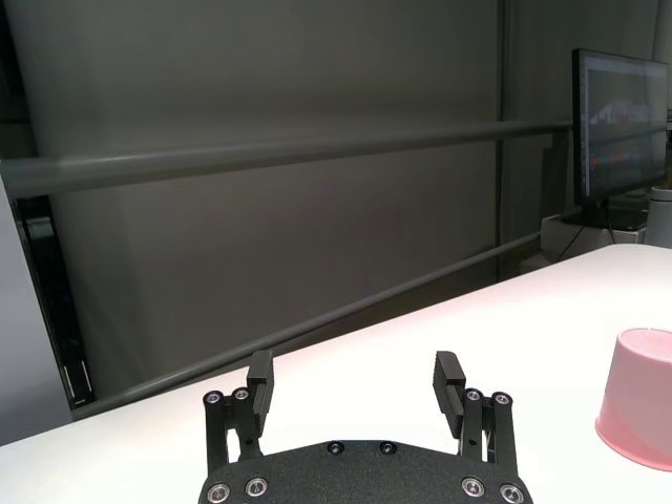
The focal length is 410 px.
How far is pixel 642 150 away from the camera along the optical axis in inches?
49.88

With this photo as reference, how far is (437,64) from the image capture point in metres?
1.220

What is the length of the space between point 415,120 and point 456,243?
0.450 meters

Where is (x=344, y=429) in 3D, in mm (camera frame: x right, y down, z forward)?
(11, 154, 354)

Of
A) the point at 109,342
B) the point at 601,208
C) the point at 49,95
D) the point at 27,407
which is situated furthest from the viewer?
the point at 601,208

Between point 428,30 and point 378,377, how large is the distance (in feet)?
3.593

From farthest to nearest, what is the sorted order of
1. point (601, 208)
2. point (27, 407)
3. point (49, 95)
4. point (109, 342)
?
point (601, 208) → point (109, 342) → point (49, 95) → point (27, 407)

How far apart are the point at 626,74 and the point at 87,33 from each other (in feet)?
4.328

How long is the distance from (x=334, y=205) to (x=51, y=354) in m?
0.743

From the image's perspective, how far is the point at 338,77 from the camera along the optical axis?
3.340 ft

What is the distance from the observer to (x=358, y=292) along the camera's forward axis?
1.174 meters

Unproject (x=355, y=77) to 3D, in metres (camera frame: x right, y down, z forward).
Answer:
(0.058, -0.446, 1.049)

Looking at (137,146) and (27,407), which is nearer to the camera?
(27,407)

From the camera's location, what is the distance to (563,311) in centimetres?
54.3

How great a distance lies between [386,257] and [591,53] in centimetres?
72.1

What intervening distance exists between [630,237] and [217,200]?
41.80 inches

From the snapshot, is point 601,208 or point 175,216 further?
point 601,208

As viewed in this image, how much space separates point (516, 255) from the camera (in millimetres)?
1525

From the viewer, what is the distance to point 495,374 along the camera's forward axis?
0.416m

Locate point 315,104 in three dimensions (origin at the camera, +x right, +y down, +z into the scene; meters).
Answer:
(-0.041, -0.355, 0.994)

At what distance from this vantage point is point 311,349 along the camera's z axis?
0.497 m

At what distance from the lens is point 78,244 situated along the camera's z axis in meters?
0.748

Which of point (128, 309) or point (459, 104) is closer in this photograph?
point (128, 309)
